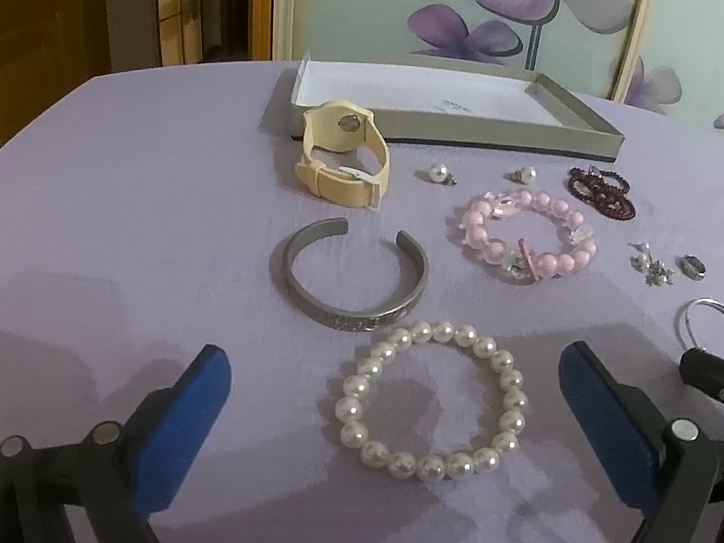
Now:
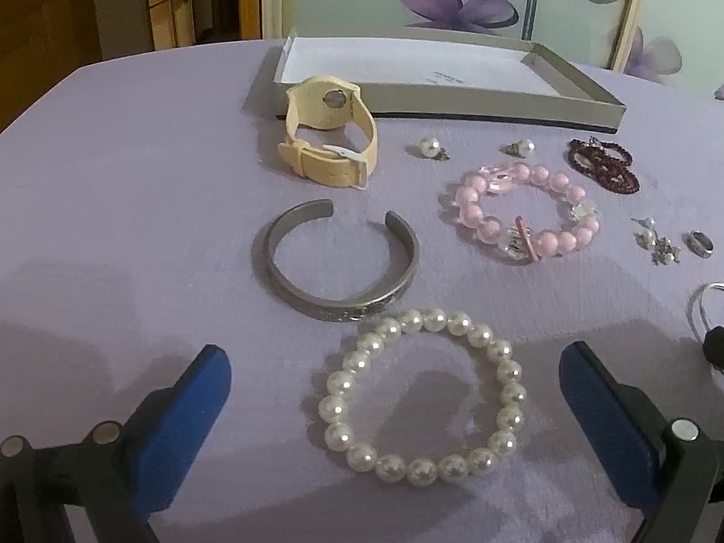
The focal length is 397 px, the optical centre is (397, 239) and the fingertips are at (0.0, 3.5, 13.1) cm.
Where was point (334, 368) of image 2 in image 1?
[349, 373]
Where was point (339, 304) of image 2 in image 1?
[354, 315]
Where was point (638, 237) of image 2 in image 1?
[633, 260]
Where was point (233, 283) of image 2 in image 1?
[253, 294]
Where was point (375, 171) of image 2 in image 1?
[387, 193]
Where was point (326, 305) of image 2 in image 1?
[343, 315]
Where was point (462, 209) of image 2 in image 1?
[468, 231]
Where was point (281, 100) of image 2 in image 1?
[297, 122]
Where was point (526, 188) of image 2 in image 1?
[528, 213]
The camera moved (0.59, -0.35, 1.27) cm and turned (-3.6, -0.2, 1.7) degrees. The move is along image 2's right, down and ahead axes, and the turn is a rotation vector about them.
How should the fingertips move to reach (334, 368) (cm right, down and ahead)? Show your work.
Same point in image 1: (349, 373)
Lens distortion: small
With the camera's turn undone = (349, 373) rotated by (3.6, 0.2, -1.7) degrees = (355, 347)
Parallax in x = 355 − 334 = 21 px
Pixels from centre = 355 − 397 = -42 px
Depth = (focal length × move right − pixels from centre × move ahead) ÷ parallax = (397 × 0.59 − (-42) × 1.27) ÷ 21 = (234.23 − (-53.34)) ÷ 21 = 287.57 ÷ 21 = 13.7 cm
Right of the camera ≈ -2.3 cm
Down from the camera ≈ 4.7 cm
Offset = (right, down, depth) − fingertips = (-2.3, 4.7, 13.7) − (0.0, 3.5, 13.1) = (-2.3, 1.2, 0.6) cm
Would the fingertips close on that exact spot? maybe
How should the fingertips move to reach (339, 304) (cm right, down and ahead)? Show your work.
Same point in image 1: (354, 315)
Lens distortion: small
With the camera's turn undone = (354, 315) rotated by (3.6, 0.2, -1.7) degrees = (358, 291)
Parallax in x = 358 − 339 = 19 px
Pixels from centre = 358 − 397 = -39 px
Depth = (focal length × move right − pixels from centre × move ahead) ÷ parallax = (397 × 0.59 − (-39) × 1.27) ÷ 19 = (234.23 − (-49.53)) ÷ 19 = 283.76 ÷ 19 = 14.9 cm
Right of the camera = (x − centre x) × depth ÷ focal length = (339 − 397) × 14.9 ÷ 397 = -2.2 cm
Down from the camera = (y − centre y) × depth ÷ focal length = (304 − 239) × 14.9 ÷ 397 = 2.4 cm
Offset = (right, down, depth) − fingertips = (-2.2, 2.4, 14.9) − (0.0, 3.5, 13.1) = (-2.2, -1.1, 1.8) cm
Would the fingertips close on that exact spot? no
